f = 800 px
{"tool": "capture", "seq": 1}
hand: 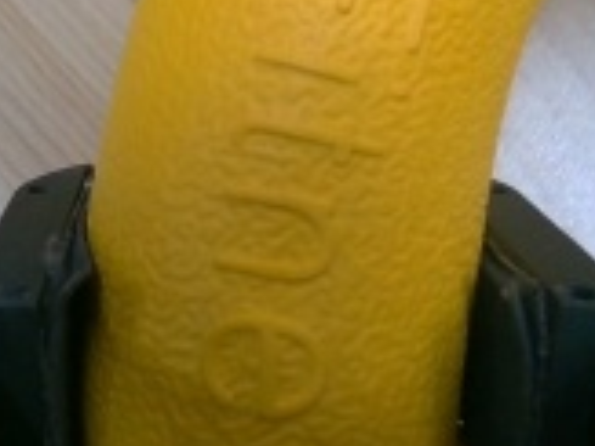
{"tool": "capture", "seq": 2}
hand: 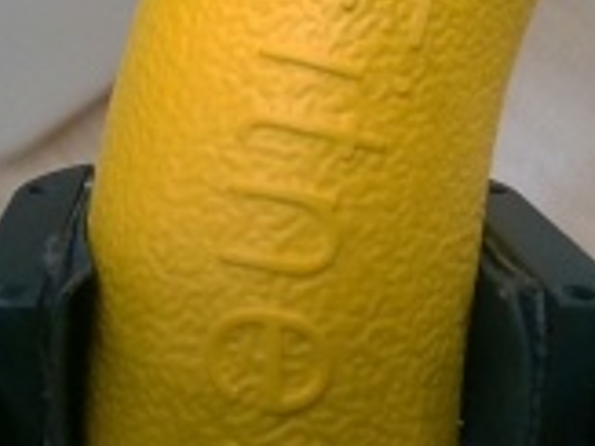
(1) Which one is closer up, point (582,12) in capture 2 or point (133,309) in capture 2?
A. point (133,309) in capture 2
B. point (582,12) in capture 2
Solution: A.
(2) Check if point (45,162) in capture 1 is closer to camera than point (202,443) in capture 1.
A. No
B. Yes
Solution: A.
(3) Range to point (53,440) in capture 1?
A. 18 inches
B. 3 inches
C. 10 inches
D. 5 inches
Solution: B.
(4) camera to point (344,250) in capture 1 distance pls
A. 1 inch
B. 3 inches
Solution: B.
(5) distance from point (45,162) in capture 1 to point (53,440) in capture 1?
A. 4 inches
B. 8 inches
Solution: A.
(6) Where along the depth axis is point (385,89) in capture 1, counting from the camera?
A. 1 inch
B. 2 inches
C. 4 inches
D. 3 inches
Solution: D.
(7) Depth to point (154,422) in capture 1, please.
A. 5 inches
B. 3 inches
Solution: B.
